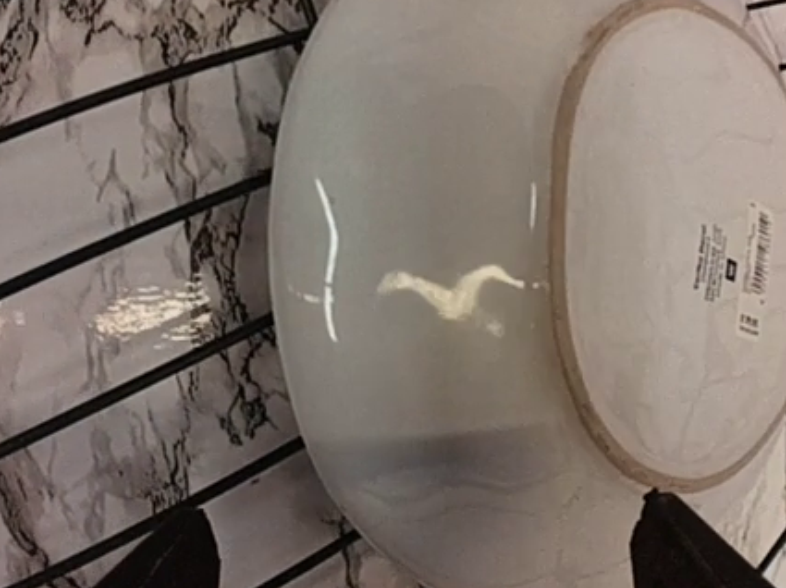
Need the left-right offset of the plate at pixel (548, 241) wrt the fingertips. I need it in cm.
right by 2.3 centimeters
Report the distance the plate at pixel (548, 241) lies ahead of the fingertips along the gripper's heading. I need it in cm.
roughly 4.2 centimeters
